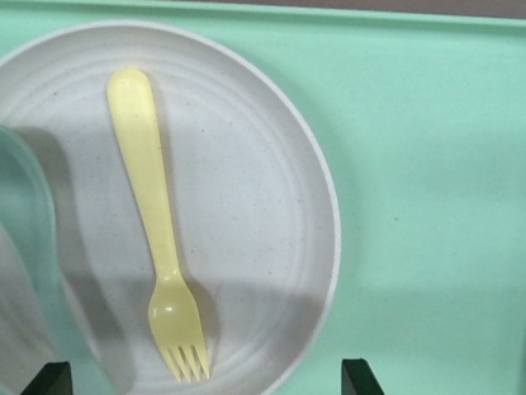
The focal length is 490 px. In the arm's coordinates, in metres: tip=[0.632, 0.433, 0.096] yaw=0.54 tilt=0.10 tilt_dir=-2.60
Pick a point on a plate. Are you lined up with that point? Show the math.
Plate: at (252, 192)
Where the gripper would land: (233, 291)
Offset right in the picture: about 0.010 m
Offset up in the picture: about 0.050 m
Picture right, in the arm's axes = (cos(yaw), sin(yaw)) = (cos(0.54), sin(0.54)) = (0.858, 0.514)
Picture up, in the arm's axes = (-sin(yaw), cos(yaw)) = (-0.514, 0.858)
Move = offset right * picture right + offset up * picture up = 0.010 * (0.858, 0.514) + 0.050 * (-0.514, 0.858) = (-0.017, 0.048) m
New position = tip + move = (0.632, 0.433) + (-0.017, 0.048) = (0.615, 0.481) m
Length of the move = sqrt((-0.017)^2 + 0.048^2) = 0.051 m
Lined up (within 0.02 m)? 0.051 >= 0.02, so no
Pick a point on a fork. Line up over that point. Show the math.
Fork: at (174, 313)
Where the gripper would land: (233, 291)
Offset right in the picture: about -0.028 m
Offset up in the picture: about -0.009 m
Picture right, in the arm's axes = (cos(yaw), sin(yaw)) = (cos(0.54), sin(0.54)) = (0.858, 0.514)
Picture up, in the arm's axes = (-sin(yaw), cos(yaw)) = (-0.514, 0.858)
Move = offset right * picture right + offset up * picture up = -0.028 * (0.858, 0.514) + (-0.009) * (-0.514, 0.858) = (-0.019, -0.022) m
New position = tip + move = (0.632, 0.433) + (-0.019, -0.022) = (0.613, 0.411) m
Length of the move = sqrt((-0.019)^2 + (-0.022)^2) = 0.029 m
Lined up before the move (within 0.02 m)? 0.029 >= 0.02, so no
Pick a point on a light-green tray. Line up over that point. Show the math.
Light-green tray: at (449, 122)
Where the gripper would land: (233, 291)
Offset right in the picture: about 0.105 m
Offset up in the picture: about 0.083 m
Picture right, in the arm's axes = (cos(yaw), sin(yaw)) = (cos(0.54), sin(0.54)) = (0.858, 0.514)
Picture up, in the arm's axes = (-sin(yaw), cos(yaw)) = (-0.514, 0.858)
Move = offset right * picture right + offset up * picture up = 0.105 * (0.858, 0.514) + 0.083 * (-0.514, 0.858) = (0.047, 0.125) m
New position = tip + move = (0.632, 0.433) + (0.047, 0.125) = (0.679, 0.558) m
Length of the move = sqrt(0.047^2 + 0.125^2) = 0.134 m
Lined up before the move (within 0.02 m)? 0.134 >= 0.02, so no
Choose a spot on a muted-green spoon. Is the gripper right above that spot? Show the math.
Muted-green spoon: at (1, 167)
Where the gripper would land: (233, 291)
Offset right in the picture: about -0.106 m
Offset up in the picture: about 0.065 m
Picture right, in the arm's axes = (cos(yaw), sin(yaw)) = (cos(0.54), sin(0.54)) = (0.858, 0.514)
Picture up, in the arm's axes = (-sin(yaw), cos(yaw)) = (-0.514, 0.858)
Move = offset right * picture right + offset up * picture up = -0.106 * (0.858, 0.514) + 0.065 * (-0.514, 0.858) = (-0.124, 0.001) m
New position = tip + move = (0.632, 0.433) + (-0.124, 0.001) = (0.508, 0.434) m
Length of the move = sqrt((-0.124)^2 + 0.001^2) = 0.124 m
Lined up (within 0.02 m)? 0.124 >= 0.02, so no
